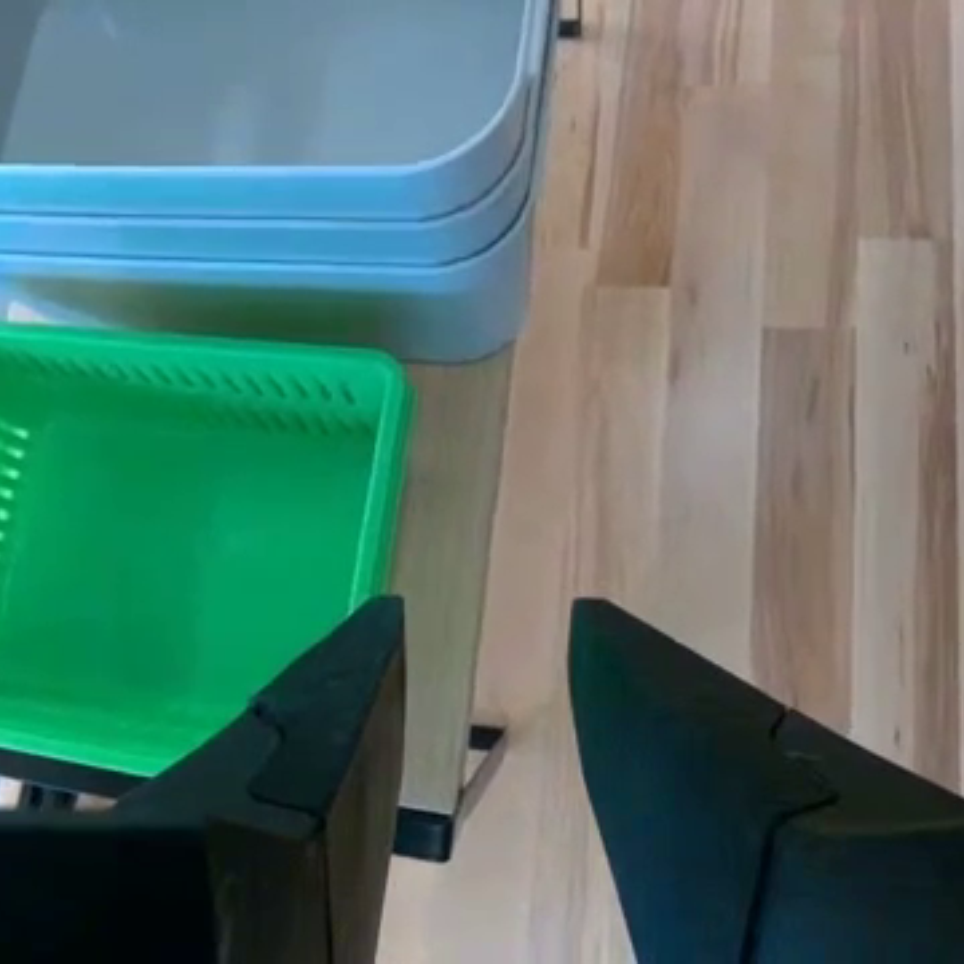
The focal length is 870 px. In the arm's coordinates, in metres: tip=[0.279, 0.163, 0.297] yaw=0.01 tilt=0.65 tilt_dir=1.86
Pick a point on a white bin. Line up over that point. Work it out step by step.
White bin: pixel (159, 108)
Going straight down, the gripper lands at: (585, 704)
Error right in the image ≈ -0.124 m
Error up in the image ≈ 0.188 m
Image right, in the arm's axes = (cos(yaw), sin(yaw)) = (cos(0.01), sin(0.01)) = (1.000, 0.010)
Image up, in the arm's axes = (-sin(yaw), cos(yaw)) = (-0.010, 1.000)
Move = error right × image right + error up × image up = -0.124 × (1.000, 0.010) + 0.188 × (-0.010, 1.000) = (-0.126, 0.187) m
New position = tip + move = (0.279, 0.163) + (-0.126, 0.187) = (0.153, 0.350) m
Length of the move = √((-0.126)² + 0.187²) = 0.225 m
Lined up to begin with (within 0.02 m)? 0.225 ≥ 0.02, so no
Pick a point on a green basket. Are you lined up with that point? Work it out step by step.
Green basket: pixel (124, 526)
Going straight down, the gripper lands at: (585, 704)
Error right in the image ≈ -0.147 m
Error up in the image ≈ 0.055 m
Image right, in the arm's axes = (cos(yaw), sin(yaw)) = (cos(0.01), sin(0.01)) = (1.000, 0.010)
Image up, in the arm's axes = (-sin(yaw), cos(yaw)) = (-0.010, 1.000)
Move = error right × image right + error up × image up = -0.147 × (1.000, 0.010) + 0.055 × (-0.010, 1.000) = (-0.148, 0.054) m
New position = tip + move = (0.279, 0.163) + (-0.148, 0.054) = (0.131, 0.217) m
Length of the move = √((-0.148)² + 0.054²) = 0.158 m
Lined up (within 0.02 m)? 0.158 ≥ 0.02, so no
